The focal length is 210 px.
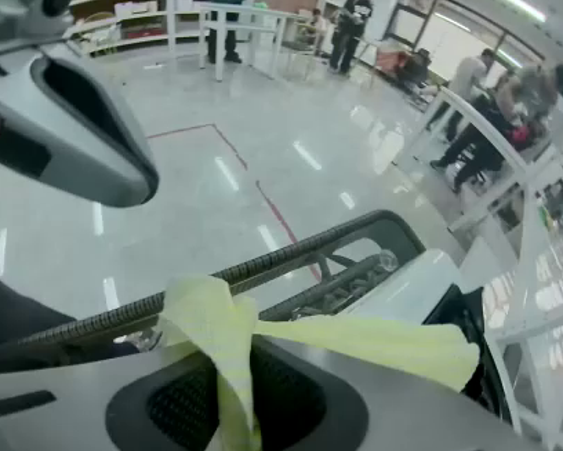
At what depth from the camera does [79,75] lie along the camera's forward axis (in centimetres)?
6.6

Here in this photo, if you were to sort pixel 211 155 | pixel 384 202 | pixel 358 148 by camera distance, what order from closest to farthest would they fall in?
pixel 211 155, pixel 384 202, pixel 358 148

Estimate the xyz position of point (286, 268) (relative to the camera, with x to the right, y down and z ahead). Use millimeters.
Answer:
(6, 45, 217)

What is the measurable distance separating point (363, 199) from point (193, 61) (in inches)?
109.55

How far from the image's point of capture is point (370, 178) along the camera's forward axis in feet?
5.073

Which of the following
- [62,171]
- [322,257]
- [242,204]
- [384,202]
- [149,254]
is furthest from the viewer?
[384,202]

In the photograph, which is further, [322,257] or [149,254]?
[149,254]

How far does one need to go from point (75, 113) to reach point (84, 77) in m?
0.039

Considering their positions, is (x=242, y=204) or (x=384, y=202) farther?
(x=384, y=202)

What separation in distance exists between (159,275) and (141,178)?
816mm

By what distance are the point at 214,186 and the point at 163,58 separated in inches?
108.62

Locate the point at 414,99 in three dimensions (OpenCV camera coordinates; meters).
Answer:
(2.749, -2.499, 3.617)

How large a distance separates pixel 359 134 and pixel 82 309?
2399 mm

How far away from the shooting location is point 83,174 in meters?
0.062

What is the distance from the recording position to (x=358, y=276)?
0.248 m

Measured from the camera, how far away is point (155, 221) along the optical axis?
871 millimetres

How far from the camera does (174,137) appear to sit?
1.251 metres

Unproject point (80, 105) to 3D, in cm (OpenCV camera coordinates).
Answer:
(-10.6, -6.9, 7.3)

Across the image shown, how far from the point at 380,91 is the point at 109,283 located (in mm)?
4349

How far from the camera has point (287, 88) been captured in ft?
7.132

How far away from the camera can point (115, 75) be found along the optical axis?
67.52 inches

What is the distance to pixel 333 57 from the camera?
9.951 feet
